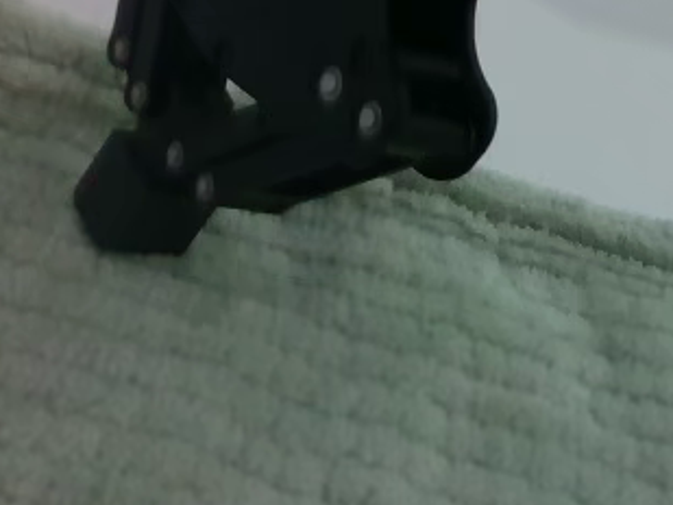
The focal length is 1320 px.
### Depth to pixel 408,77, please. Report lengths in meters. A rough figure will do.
~0.21 meters

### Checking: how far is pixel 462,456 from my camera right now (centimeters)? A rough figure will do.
~24 centimeters

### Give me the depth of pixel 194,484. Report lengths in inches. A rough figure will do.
~9 inches

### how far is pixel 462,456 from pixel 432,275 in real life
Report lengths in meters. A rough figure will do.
~0.04 meters

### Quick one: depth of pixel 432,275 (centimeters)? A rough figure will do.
~27 centimeters

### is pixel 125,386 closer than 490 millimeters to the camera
yes

